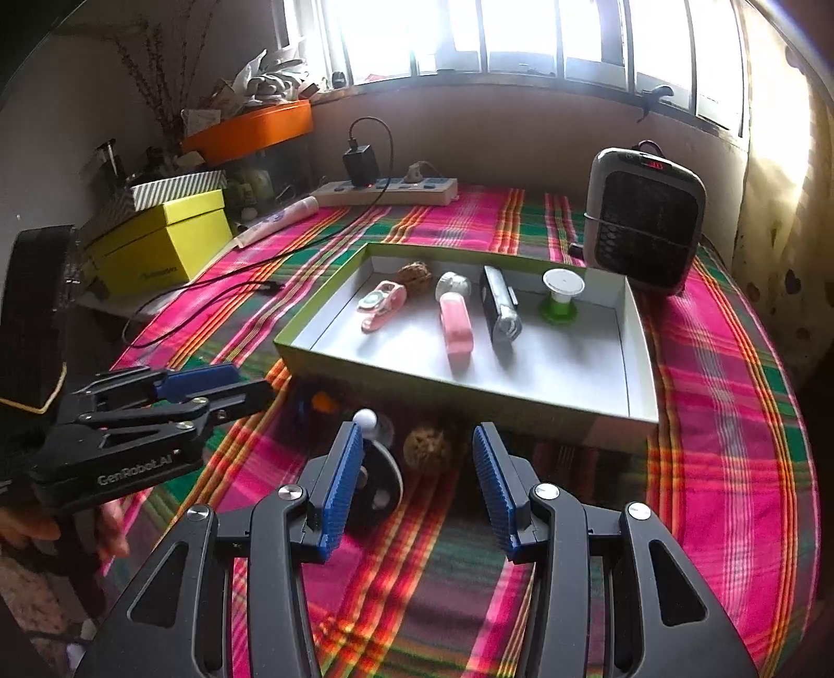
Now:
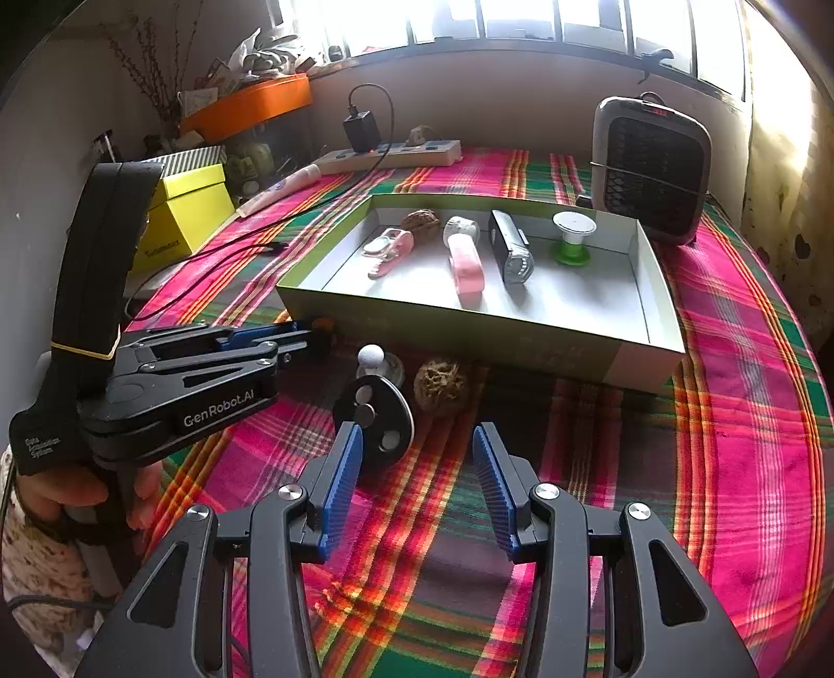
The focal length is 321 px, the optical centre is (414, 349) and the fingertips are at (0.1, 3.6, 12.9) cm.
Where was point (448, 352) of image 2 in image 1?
[437, 410]
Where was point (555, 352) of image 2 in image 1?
[536, 420]
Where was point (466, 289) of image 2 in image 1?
[456, 350]
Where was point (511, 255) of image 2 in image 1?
[500, 318]
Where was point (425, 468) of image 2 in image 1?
[411, 522]
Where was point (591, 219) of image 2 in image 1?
[580, 277]
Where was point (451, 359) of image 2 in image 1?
[438, 422]
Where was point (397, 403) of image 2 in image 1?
[387, 464]
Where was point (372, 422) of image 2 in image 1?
[365, 483]
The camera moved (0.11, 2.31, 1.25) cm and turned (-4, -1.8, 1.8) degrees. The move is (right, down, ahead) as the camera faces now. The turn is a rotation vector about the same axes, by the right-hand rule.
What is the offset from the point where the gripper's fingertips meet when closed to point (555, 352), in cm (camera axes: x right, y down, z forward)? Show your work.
Same point in image 1: (536, 420)
Lens distortion: too large to triangulate
Estimated depth ≈ 14.7 cm
Right of the camera ≈ 6.9 cm
Down from the camera ≈ 0.1 cm
From the fingertips = (right, down, depth) - fingertips = (6.9, 0.1, 14.7) - (0.1, 3.6, 12.9) = (6.8, -3.5, 1.8) cm
Would closing now pinch that exact spot? no
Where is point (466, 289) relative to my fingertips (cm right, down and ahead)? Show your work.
Same point in image 1: (456, 350)
Lens distortion: small
With the camera's turn undone = (456, 350) rotated by (4, 1.8, -1.8) degrees = (466, 326)
Shift in y = 326 - 289 = 37 px
Pixels from centre = 326 - 349 = -23 px
Depth = (focal length · move down - pixels from centre · move ahead) / shift = (321 · 2.31 - (-23) · 1.25) / 37 = (741.51 - (-28.75)) / 37 = 770.26 / 37 = 20.8 cm
Right of the camera = (x - centre x) · depth / focal length = (466 - 414) · 20.8 / 321 = 3.4 cm
Down from the camera = (y - centre y) · depth / focal length = (289 - 349) · 20.8 / 321 = -3.9 cm
From the fingertips = (right, down, depth) - fingertips = (3.4, -3.9, 20.8) - (0.1, 3.6, 12.9) = (3.3, -7.5, 7.9) cm
Would closing now pinch that exact spot? no
